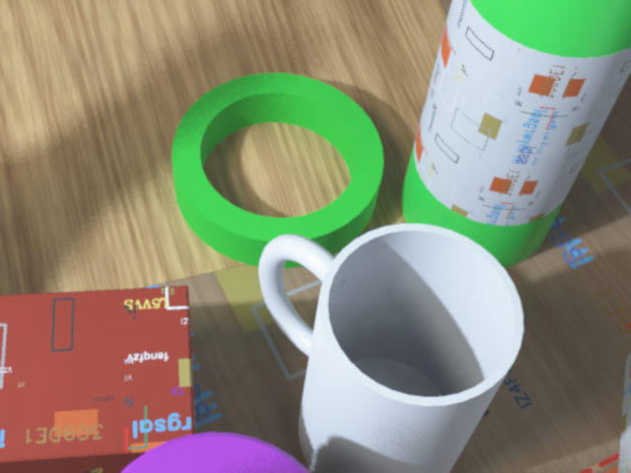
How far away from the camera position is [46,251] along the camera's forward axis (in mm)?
464

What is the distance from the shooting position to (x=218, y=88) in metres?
0.49

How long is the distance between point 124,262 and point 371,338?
0.12m

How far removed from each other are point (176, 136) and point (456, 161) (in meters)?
0.14

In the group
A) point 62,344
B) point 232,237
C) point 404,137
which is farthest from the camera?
point 404,137

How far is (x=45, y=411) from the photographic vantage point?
34.7 cm

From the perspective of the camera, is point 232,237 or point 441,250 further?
point 232,237

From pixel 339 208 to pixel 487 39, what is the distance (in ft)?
0.41

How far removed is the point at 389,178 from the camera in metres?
0.50

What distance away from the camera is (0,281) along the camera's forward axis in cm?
45.3

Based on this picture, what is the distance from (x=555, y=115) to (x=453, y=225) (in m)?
0.09

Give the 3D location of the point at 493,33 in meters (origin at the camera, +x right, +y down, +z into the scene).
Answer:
(0.065, -0.074, 0.358)

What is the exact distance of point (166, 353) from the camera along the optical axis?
362 mm

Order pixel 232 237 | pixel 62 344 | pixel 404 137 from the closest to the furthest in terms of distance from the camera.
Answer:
pixel 62 344, pixel 232 237, pixel 404 137

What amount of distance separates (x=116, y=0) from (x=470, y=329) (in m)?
0.30

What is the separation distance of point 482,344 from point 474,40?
0.379 feet

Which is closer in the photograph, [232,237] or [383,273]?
[383,273]

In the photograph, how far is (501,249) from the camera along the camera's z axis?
18.19 inches

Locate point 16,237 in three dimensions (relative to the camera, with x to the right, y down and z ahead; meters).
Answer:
(-0.142, 0.001, 0.466)

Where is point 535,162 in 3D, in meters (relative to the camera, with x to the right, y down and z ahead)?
(0.091, -0.031, 0.403)

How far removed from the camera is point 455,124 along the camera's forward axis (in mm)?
407

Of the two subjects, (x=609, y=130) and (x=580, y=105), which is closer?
(x=580, y=105)

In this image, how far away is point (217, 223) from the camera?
45.1 cm
